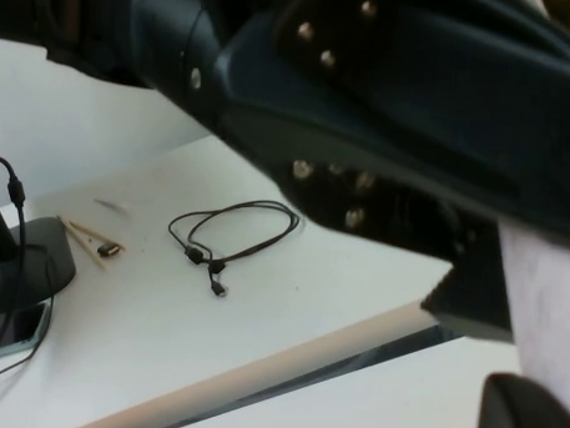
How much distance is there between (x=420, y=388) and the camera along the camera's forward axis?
0.556m

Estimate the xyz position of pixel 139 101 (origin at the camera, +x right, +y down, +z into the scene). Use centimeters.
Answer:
(-20.6, -15.9, 106.5)

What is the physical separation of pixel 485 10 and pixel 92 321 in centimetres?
68.7

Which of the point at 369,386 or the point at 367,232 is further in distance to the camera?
the point at 369,386

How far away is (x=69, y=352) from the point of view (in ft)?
2.379

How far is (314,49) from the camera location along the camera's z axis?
14.2 cm

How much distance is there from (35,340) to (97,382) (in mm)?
124

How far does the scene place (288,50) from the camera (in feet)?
0.468

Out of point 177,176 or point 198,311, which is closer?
point 198,311

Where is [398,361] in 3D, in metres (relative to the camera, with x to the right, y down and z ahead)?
(0.087, 0.114, 0.588)

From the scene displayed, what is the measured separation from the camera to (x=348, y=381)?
0.584 meters

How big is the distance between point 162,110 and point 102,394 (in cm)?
52.4

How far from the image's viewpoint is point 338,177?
196 millimetres

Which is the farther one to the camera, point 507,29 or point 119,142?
point 119,142

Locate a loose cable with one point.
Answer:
(232,236)

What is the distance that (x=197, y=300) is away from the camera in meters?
0.738

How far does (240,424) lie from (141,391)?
4.39 inches

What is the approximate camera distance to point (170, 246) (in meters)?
0.849
